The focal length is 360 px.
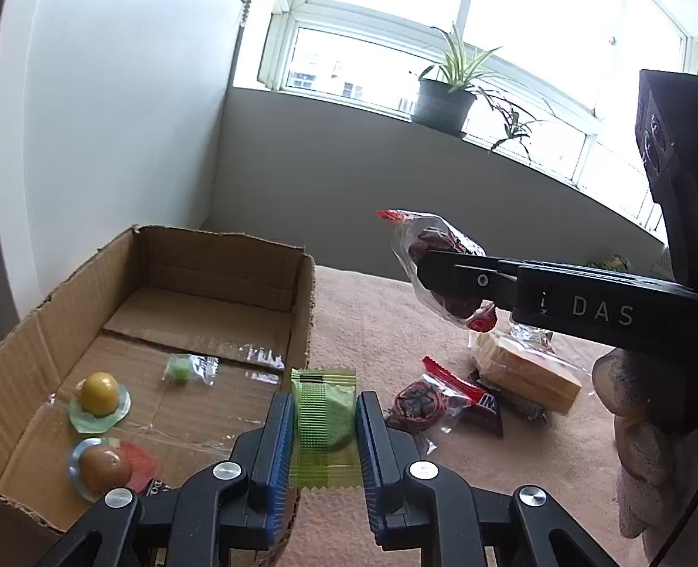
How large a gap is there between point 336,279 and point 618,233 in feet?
3.519

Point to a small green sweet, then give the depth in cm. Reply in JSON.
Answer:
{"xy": [180, 371], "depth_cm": 22.0}

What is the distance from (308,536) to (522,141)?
29.39 inches

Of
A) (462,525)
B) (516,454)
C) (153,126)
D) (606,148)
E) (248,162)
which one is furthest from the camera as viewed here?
(606,148)

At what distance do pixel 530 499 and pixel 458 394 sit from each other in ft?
0.621

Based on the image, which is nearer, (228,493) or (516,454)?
(228,493)

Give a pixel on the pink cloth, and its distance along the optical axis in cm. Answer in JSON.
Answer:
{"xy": [367, 306], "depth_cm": 37.7}

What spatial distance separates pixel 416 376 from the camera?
0.989 feet

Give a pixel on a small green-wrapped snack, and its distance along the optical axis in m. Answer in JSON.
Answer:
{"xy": [323, 427], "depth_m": 0.114}

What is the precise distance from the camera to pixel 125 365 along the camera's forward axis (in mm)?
216

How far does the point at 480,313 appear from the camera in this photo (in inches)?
6.50

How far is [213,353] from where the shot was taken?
253mm

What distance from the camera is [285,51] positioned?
1.263 meters

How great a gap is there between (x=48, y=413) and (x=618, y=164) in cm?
245.2

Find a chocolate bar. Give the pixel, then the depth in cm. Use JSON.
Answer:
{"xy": [484, 412], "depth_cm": 25.9}

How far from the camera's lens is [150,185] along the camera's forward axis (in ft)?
1.424

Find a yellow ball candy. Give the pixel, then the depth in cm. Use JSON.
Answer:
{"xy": [99, 393], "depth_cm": 17.0}

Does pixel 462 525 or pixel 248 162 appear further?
pixel 248 162

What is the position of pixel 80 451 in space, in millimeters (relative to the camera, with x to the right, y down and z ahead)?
(-141, 87, 136)

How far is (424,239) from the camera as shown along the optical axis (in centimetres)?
17.9

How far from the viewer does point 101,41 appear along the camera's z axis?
8.14 inches

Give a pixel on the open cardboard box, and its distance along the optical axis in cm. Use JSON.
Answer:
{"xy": [39, 330], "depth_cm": 15.8}

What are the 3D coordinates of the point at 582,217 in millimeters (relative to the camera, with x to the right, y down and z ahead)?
(708, -209, 912)
